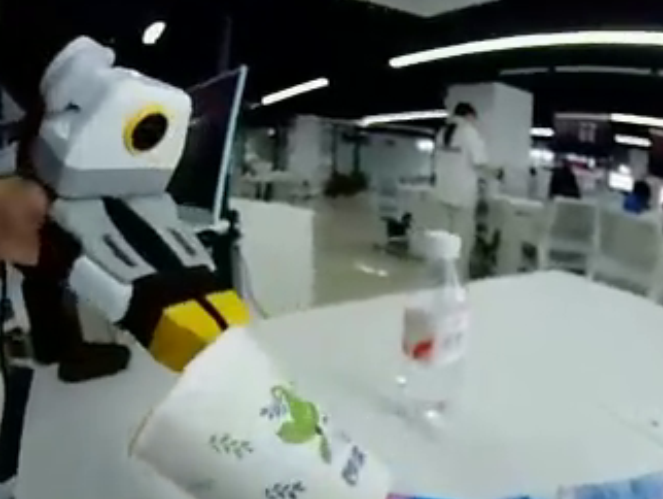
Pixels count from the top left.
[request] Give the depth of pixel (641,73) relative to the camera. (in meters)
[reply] The camera is 3.960 m from pixel (641,73).
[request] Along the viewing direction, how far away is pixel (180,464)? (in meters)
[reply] It's 0.118 m away.
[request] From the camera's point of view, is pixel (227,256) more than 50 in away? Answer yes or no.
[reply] No.
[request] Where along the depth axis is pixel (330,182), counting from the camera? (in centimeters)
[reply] Around 572.0 cm.
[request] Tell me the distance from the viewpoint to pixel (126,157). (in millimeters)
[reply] Close to 200 mm.
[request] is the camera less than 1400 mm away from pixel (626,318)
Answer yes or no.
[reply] Yes.
